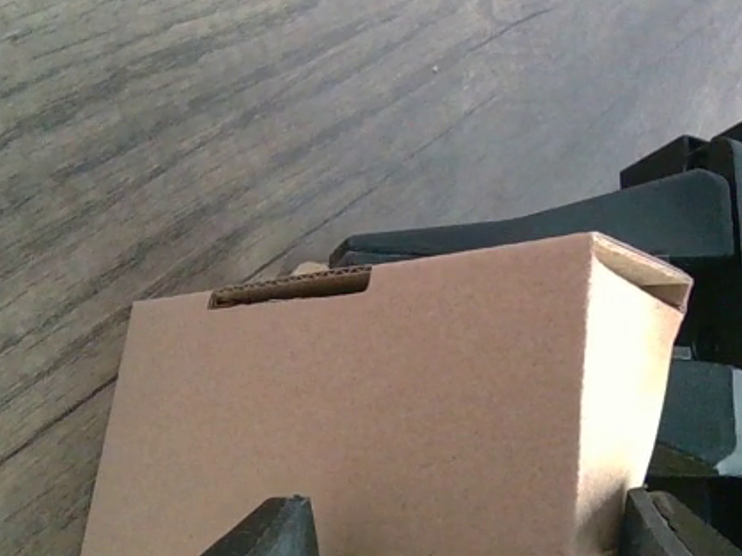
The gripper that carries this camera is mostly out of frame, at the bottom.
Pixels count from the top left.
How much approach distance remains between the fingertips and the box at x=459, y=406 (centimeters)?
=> 0.8 cm
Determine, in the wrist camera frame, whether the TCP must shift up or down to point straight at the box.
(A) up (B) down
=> A
